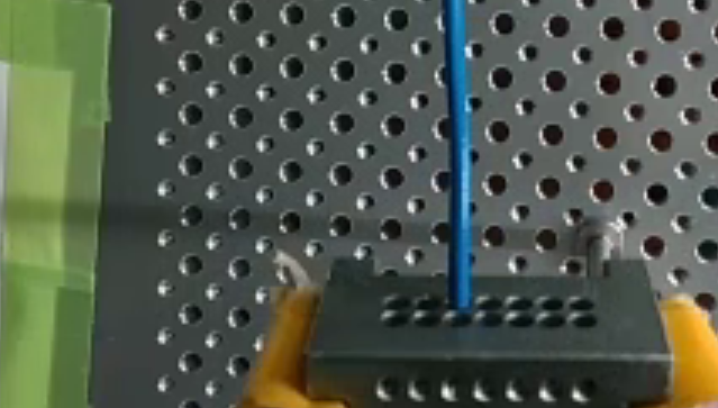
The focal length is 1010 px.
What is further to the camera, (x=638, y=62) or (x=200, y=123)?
(x=200, y=123)

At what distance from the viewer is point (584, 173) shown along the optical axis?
369mm

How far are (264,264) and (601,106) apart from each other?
0.14 m

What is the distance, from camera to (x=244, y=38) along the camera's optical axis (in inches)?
15.43

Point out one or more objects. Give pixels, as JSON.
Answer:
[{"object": "blue cable", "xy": [460, 1]}, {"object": "dark connector", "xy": [483, 338]}]

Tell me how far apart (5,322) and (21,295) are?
0.047ft

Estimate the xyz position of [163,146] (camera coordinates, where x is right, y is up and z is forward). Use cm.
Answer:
(-7.6, 2.3, 40.8)

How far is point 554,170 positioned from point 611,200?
24 mm

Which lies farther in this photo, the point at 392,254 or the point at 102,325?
the point at 102,325

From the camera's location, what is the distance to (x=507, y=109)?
0.37m

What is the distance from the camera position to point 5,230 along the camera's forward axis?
16.93 inches

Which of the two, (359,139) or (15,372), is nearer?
(359,139)

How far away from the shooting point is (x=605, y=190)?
37.3cm

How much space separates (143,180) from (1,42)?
77mm

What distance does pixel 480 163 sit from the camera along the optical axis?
0.38 metres

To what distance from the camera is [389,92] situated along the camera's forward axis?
1.253 feet

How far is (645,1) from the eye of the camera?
0.36 m

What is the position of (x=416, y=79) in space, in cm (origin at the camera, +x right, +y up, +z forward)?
(2.1, 4.7, 37.8)
